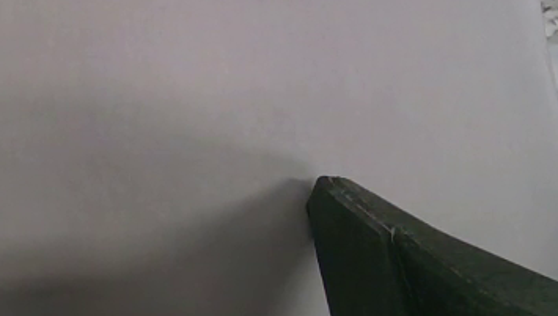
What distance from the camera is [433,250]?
0.107m

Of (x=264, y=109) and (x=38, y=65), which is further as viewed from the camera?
(x=264, y=109)

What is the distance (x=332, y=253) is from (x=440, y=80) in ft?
0.190

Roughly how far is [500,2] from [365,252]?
3.60 inches

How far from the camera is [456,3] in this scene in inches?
7.00

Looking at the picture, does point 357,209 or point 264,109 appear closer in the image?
point 357,209

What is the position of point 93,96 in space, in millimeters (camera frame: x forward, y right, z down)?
(134, -38, -12)

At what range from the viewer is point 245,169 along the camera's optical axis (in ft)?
0.493

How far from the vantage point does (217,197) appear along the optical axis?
14.7 centimetres

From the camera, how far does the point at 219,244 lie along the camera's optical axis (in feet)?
0.483

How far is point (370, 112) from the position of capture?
16.5cm

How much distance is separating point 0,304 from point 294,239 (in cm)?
6.4

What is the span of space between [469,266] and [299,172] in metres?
0.060

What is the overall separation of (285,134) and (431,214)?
4.3 cm

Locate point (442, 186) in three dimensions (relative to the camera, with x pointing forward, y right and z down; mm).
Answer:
(175, 38, 6)

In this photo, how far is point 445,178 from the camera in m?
0.176

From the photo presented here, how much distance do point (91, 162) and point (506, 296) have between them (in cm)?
7.9

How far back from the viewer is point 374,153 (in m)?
0.166

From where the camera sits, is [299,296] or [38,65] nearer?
[38,65]

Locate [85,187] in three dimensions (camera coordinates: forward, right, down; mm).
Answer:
(133, -39, 6)

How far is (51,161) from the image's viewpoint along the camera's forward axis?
0.130 metres
